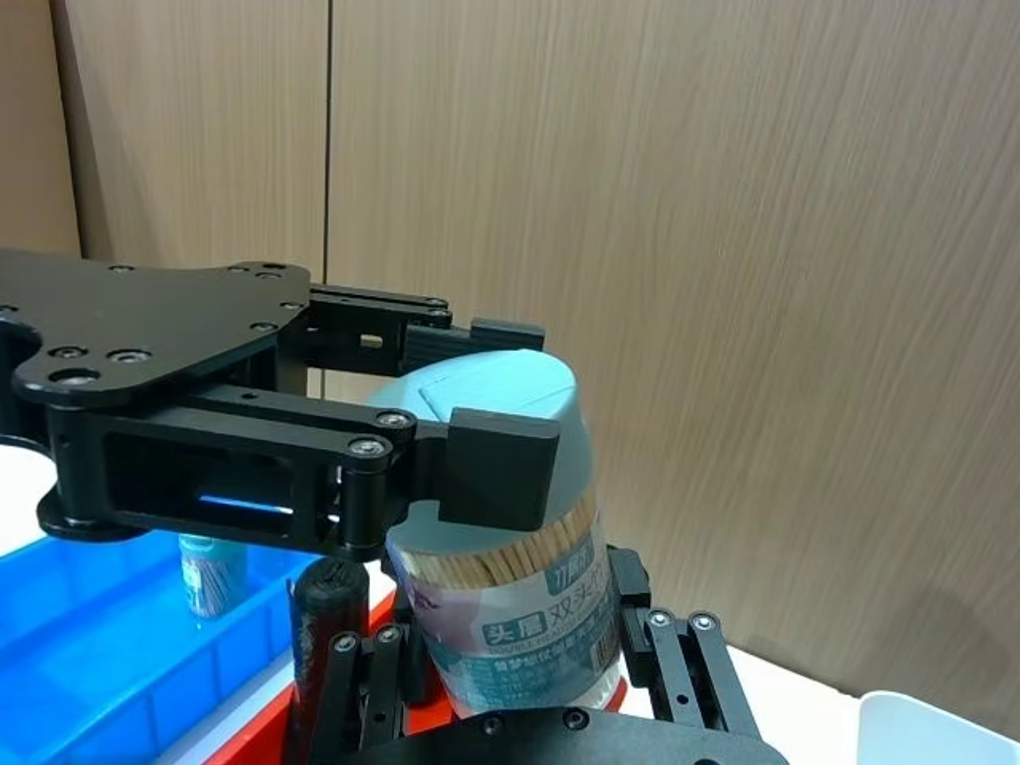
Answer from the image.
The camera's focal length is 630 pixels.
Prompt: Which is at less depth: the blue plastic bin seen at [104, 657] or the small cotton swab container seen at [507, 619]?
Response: small cotton swab container

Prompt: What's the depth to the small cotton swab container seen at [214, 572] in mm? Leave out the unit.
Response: 479

